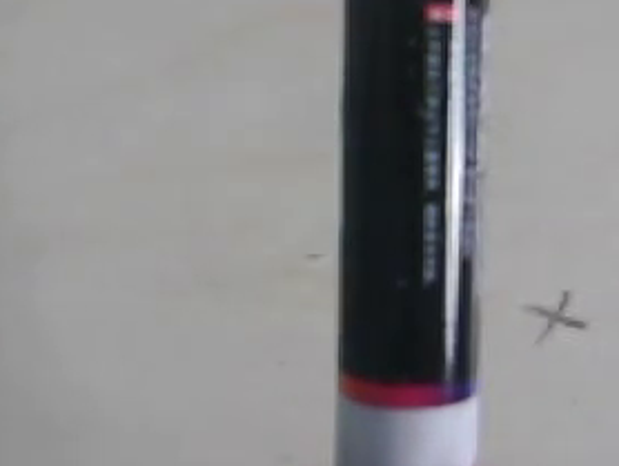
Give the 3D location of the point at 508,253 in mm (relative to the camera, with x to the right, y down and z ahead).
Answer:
(30, 3, 164)

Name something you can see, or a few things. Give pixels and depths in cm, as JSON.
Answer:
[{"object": "marker", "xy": [406, 192], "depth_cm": 9.8}]

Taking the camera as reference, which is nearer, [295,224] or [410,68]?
[410,68]

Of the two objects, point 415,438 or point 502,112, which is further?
point 502,112

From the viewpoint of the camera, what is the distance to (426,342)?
100 mm

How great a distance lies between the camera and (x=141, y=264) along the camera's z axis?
16.0 cm

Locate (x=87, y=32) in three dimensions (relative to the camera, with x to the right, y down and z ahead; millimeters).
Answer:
(-30, -28, 157)

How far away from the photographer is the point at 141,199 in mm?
159

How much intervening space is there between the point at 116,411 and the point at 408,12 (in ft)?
0.287

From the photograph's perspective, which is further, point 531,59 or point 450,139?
point 531,59

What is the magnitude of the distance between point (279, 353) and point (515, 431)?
3.9 centimetres

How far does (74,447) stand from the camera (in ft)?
0.532

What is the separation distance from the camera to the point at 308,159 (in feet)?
0.526

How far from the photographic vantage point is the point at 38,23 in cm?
15.6

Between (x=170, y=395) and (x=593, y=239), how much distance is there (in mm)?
68

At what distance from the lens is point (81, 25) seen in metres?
0.157

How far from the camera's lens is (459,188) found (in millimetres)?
100

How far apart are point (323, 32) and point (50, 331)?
5.8cm
